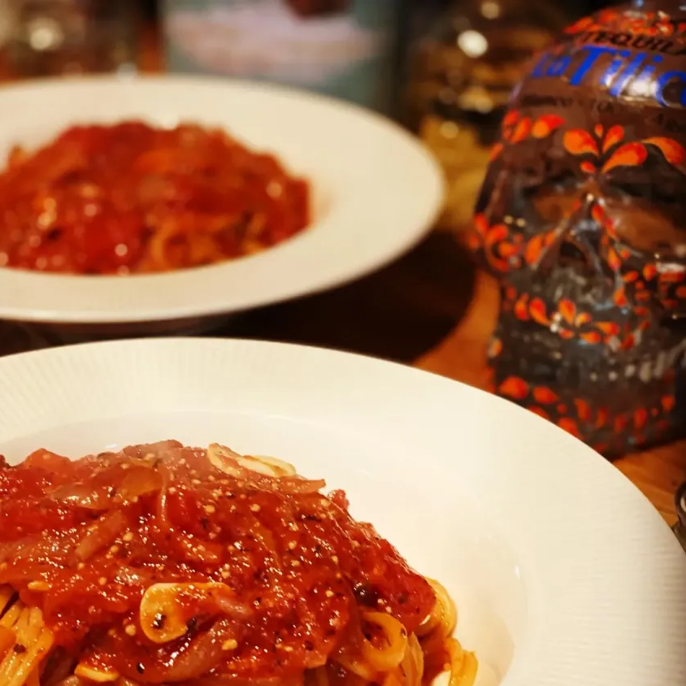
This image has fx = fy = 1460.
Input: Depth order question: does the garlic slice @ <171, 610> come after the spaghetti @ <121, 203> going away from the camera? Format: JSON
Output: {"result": false}
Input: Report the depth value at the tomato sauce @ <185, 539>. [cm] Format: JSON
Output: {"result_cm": 36.2}
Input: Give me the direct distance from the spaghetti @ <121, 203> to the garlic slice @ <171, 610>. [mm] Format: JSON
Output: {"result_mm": 254}
